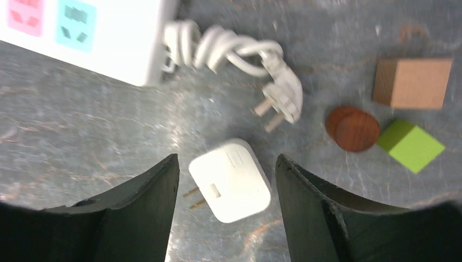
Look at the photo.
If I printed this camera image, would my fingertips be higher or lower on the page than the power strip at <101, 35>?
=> lower
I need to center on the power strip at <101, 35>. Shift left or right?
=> left
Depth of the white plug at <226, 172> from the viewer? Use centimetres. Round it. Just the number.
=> 19
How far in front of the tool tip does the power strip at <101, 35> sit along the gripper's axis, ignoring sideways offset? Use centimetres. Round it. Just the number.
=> 8
